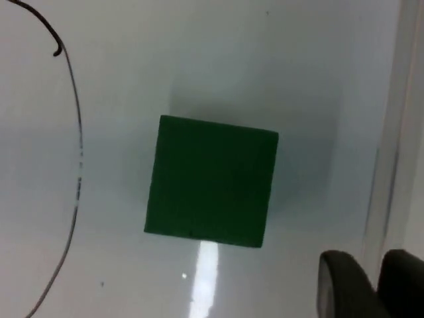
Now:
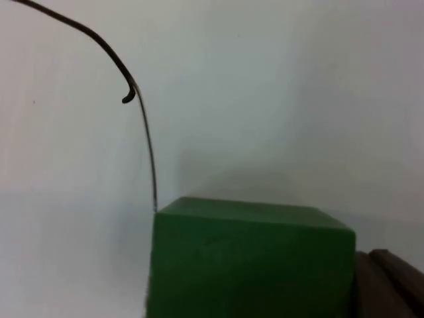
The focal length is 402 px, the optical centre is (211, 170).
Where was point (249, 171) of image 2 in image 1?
[148, 103]
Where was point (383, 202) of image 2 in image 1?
[240, 120]
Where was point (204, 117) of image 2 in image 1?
[114, 65]
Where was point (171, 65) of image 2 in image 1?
[88, 27]
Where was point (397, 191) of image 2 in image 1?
[249, 112]
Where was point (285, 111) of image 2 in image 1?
[171, 59]
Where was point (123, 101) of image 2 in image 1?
[54, 55]
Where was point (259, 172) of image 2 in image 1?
[155, 103]
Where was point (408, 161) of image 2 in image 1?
[256, 91]
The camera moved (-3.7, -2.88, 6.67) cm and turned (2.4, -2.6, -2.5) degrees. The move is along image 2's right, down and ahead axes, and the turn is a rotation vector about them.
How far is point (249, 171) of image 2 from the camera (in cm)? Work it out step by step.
In image 1: (148, 103)
Lens distortion: small
With the camera's turn undone = (148, 103) rotated by (-2.4, 2.6, 2.5) degrees = (169, 118)
Disparity in x = 169 - 249 = -80 px
Pixels from centre = 169 - 211 = -42 px
Depth = (focal length * move right - pixels from centre * move ahead) / disparity = (402 * (-3.7) - (-42) * 6.67) / (-80) = (-1487.4 - (-280.14)) / (-80) = -1207.26 / (-80) = 15.1 cm
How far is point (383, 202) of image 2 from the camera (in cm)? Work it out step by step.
In image 1: (240, 120)
Lens distortion: small
With the camera's turn undone = (240, 120) rotated by (-2.4, 2.6, 2.5) degrees = (260, 139)
Disparity in x = 260 - 383 = -123 px
Pixels from centre = 260 - 211 = 49 px
Depth = (focal length * move right - pixels from centre * move ahead) / disparity = (402 * (-3.7) - 49 * 6.67) / (-123) = (-1487.4 - 326.83) / (-123) = -1814.23 / (-123) = 14.7 cm
